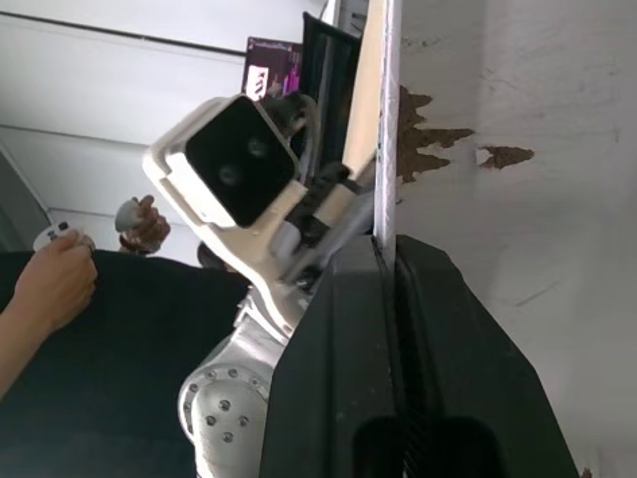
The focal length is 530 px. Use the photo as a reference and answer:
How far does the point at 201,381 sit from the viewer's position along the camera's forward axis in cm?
28.9

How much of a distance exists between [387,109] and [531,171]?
0.052 metres

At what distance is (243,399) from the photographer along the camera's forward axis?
285 millimetres

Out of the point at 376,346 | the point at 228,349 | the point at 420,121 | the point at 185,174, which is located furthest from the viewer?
the point at 228,349

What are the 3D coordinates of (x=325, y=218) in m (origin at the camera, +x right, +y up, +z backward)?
(0.003, 0.008, -0.201)

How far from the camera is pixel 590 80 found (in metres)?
0.125

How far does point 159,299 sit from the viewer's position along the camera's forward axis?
0.852 meters

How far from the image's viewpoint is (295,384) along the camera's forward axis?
6.6 centimetres

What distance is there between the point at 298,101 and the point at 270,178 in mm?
53

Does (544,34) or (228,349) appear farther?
(228,349)

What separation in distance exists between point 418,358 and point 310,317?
0.016m

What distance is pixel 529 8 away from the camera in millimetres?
124

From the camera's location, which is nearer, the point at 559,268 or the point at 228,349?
the point at 559,268

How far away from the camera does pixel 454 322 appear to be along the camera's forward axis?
0.230 feet

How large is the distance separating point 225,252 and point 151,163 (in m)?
0.044

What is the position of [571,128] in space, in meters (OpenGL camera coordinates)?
(0.062, 0.027, -0.126)

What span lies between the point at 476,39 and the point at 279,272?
12.2cm

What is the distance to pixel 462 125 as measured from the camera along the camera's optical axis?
4.85 inches

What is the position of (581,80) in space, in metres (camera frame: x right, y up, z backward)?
(0.064, 0.039, -0.125)

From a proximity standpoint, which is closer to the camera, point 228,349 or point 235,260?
point 235,260

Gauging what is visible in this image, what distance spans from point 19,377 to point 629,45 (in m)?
0.826

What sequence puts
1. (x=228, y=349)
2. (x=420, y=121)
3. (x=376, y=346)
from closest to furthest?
(x=376, y=346) → (x=420, y=121) → (x=228, y=349)

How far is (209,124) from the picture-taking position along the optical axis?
0.660 feet
